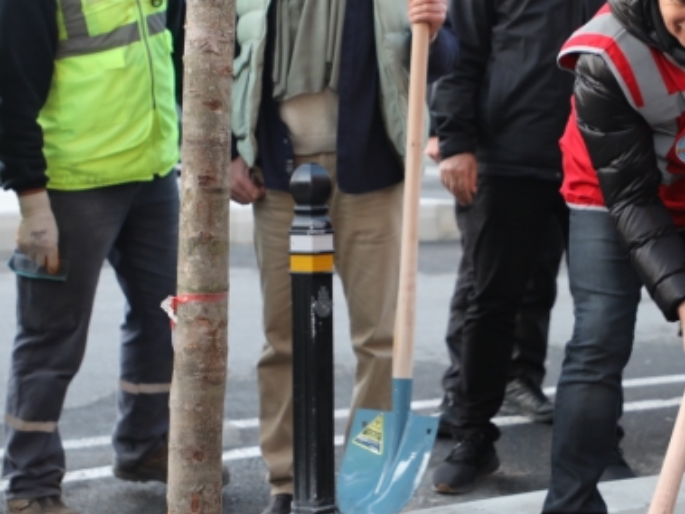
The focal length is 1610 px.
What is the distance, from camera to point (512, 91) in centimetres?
503

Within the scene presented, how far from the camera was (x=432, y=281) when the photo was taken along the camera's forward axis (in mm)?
9875

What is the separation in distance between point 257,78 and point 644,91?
1.31 metres

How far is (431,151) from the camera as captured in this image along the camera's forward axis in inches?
216

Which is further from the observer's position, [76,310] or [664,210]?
[76,310]

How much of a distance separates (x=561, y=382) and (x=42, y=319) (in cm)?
159

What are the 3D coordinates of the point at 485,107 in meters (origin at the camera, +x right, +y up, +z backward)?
(0.45, 0.48, -5.11)

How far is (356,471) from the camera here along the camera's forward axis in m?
4.41

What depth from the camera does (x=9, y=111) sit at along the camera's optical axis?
14.9ft

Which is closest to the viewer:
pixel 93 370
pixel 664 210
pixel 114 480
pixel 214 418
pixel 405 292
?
pixel 214 418

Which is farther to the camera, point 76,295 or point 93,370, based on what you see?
point 93,370

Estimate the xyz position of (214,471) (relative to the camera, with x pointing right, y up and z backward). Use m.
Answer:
(-0.24, -0.40, -3.09)

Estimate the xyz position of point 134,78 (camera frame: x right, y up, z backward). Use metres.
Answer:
(-0.61, 0.52, -4.76)

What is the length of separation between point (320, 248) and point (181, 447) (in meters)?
1.17

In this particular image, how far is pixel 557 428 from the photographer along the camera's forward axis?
156 inches

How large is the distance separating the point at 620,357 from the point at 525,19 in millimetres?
1508

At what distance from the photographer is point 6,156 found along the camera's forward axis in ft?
14.9

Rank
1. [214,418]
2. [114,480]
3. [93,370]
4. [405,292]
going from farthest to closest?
[93,370]
[114,480]
[405,292]
[214,418]

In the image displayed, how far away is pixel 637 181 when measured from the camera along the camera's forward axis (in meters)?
3.71

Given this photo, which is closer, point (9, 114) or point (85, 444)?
point (9, 114)

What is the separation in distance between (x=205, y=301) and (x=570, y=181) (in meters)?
1.32

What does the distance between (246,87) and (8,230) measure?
23.4ft

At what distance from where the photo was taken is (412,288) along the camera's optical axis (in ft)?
14.6
